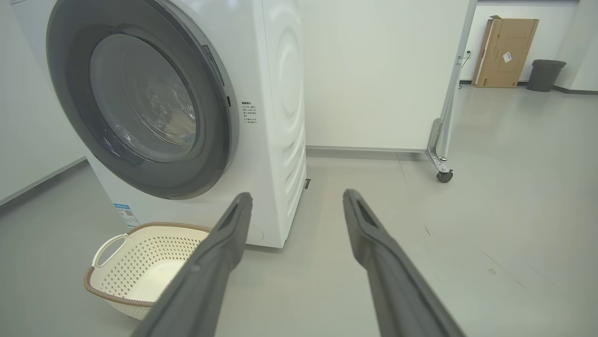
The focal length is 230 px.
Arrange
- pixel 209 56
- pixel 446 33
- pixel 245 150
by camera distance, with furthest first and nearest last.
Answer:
pixel 446 33 → pixel 245 150 → pixel 209 56

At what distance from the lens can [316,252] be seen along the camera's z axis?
730mm

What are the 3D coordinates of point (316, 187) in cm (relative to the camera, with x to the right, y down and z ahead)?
(8.7, 9.6, 104.3)

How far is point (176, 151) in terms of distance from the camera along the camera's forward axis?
63.0cm

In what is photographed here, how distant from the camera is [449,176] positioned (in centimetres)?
103.0

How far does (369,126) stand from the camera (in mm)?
1157

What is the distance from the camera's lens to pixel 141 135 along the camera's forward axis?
0.656 meters

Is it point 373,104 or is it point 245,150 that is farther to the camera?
point 373,104

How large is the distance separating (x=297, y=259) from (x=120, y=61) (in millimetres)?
706

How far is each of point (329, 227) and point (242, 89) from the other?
560 millimetres

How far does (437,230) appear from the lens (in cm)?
78.6

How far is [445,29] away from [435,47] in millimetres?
74

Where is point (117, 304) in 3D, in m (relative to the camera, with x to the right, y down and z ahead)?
(-0.390, 0.300, 0.485)

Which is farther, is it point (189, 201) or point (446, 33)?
point (446, 33)

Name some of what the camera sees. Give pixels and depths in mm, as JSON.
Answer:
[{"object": "dark bin", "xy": [544, 74], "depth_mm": 2603}, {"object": "cardboard box", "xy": [504, 51], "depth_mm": 2479}]

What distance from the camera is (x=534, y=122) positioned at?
1653 mm

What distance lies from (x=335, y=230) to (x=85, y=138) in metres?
0.782

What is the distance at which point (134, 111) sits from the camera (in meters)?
0.652
